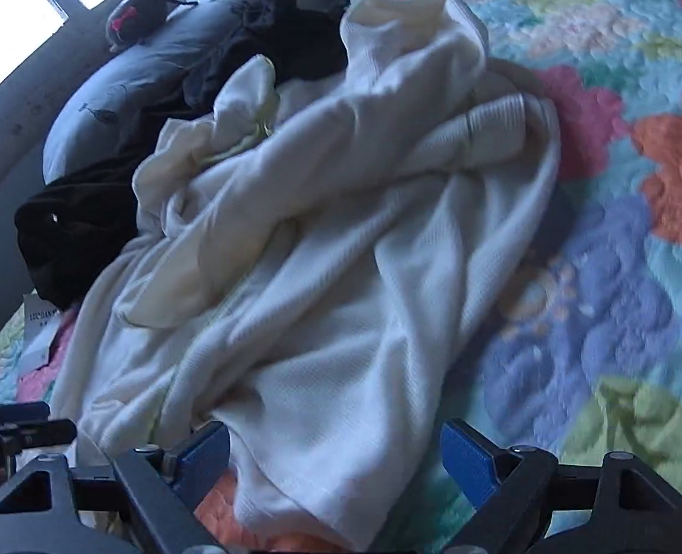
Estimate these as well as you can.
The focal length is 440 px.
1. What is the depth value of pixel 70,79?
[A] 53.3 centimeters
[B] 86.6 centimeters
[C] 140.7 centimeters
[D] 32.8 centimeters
B
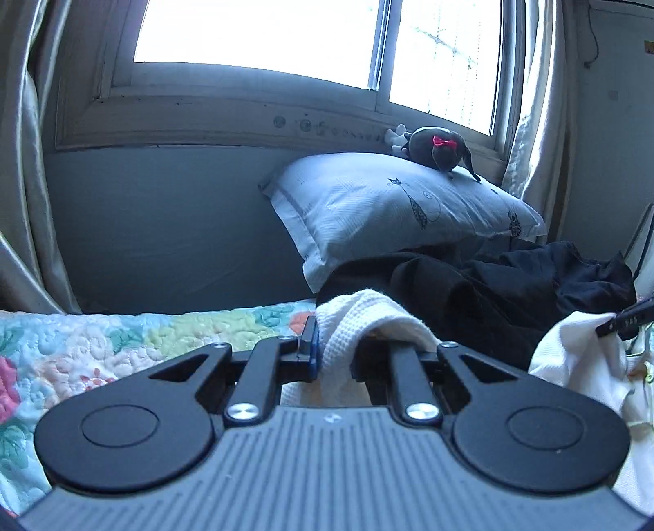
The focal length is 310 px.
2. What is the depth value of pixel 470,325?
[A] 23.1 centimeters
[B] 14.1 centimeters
A
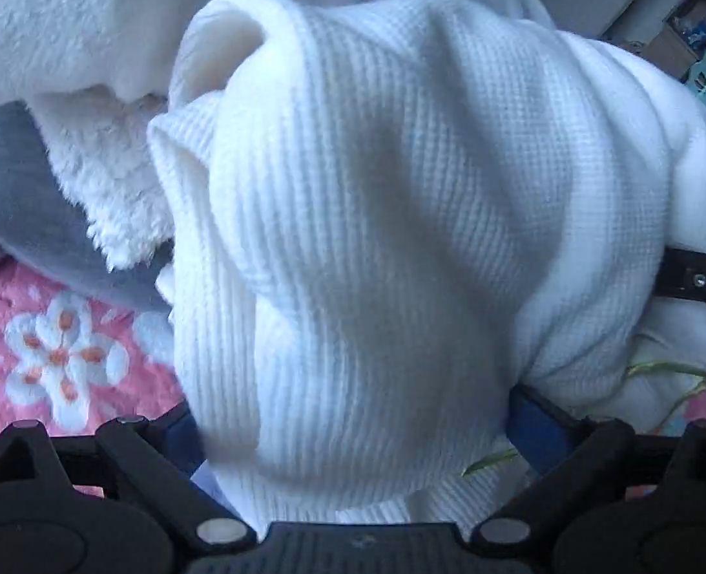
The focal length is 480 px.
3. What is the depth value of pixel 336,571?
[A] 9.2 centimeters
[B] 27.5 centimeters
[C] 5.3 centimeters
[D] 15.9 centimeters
C
